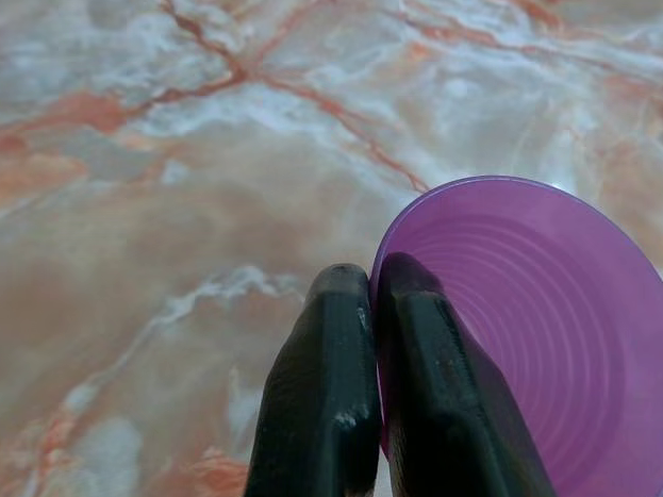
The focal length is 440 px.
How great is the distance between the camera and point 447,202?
0.116 metres

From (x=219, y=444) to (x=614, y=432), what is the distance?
14.7 centimetres

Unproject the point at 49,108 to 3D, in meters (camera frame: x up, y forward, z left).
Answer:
(0.100, 0.308, 0.201)

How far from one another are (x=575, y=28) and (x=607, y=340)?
42.8 cm

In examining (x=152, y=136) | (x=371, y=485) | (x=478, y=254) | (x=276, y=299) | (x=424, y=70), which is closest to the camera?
(x=371, y=485)

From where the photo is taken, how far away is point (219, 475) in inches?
7.00

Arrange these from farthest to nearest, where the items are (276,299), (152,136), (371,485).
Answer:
1. (152,136)
2. (276,299)
3. (371,485)

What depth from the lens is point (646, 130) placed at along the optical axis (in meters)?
0.333

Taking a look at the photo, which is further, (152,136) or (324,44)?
(324,44)

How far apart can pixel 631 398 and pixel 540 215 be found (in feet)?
0.163

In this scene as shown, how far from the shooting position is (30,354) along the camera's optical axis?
0.202 metres

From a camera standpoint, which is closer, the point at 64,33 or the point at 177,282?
the point at 177,282

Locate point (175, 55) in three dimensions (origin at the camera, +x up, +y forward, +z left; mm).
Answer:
(158, 355, 129)

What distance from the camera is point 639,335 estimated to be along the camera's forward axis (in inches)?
4.30

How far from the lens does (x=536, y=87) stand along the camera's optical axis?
1.175ft

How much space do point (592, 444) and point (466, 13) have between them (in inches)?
17.14

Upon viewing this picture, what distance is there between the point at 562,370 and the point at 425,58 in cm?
32.5

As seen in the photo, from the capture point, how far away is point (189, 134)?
11.72 inches

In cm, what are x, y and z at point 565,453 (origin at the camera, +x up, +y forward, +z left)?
(-5.1, 10.7, -5.8)

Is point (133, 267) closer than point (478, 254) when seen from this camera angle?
No

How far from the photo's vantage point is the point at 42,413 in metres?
0.187

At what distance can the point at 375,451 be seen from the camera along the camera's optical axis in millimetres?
62
